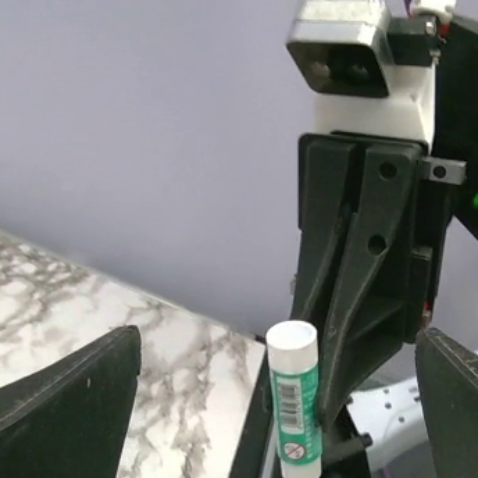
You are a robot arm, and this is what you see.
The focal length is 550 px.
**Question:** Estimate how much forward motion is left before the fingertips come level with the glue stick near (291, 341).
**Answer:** 0.032 m

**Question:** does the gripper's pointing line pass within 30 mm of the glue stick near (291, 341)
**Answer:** no

